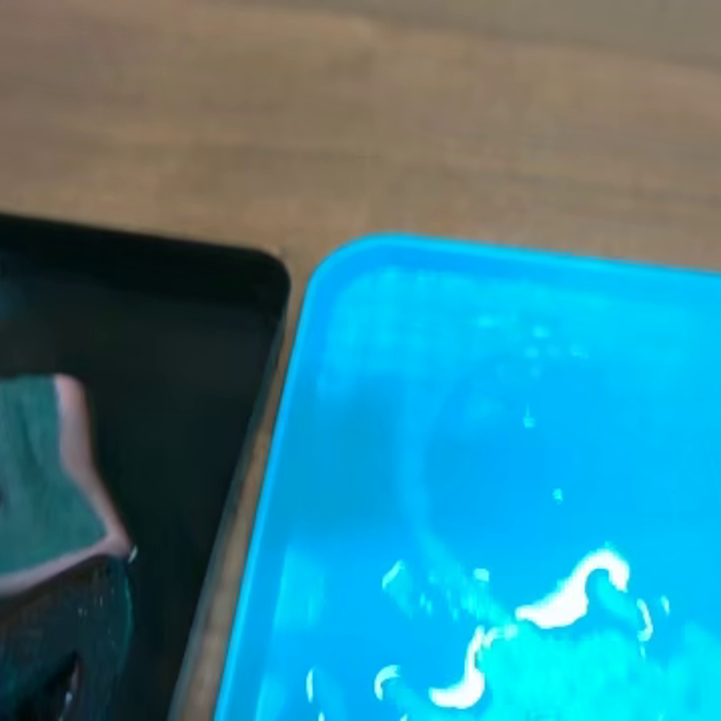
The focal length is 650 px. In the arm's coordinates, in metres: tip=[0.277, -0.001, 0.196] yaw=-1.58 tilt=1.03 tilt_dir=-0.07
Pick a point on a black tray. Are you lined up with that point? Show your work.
Black tray: at (15, 297)
Going straight down, the gripper lands at: (385, 711)
Gap right in the image ~ -0.210 m
Gap up in the image ~ 0.191 m
Image right, in the arm's axes = (cos(yaw), sin(yaw)) = (cos(-1.58), sin(-1.58)) = (-0.009, -1.000)
Image up, in the arm's axes = (-sin(yaw), cos(yaw)) = (1.000, -0.009)
Move = gap right * image right + gap up * image up = -0.210 * (-0.009, -1.000) + 0.191 * (1.000, -0.009) = (0.193, 0.208) m
New position = tip + move = (0.277, -0.001) + (0.193, 0.208) = (0.470, 0.207) m
Length of the move = sqrt(0.193**2 + 0.208**2) = 0.284 m
Lined up (within 0.02 m)? 0.284 >= 0.02, so no
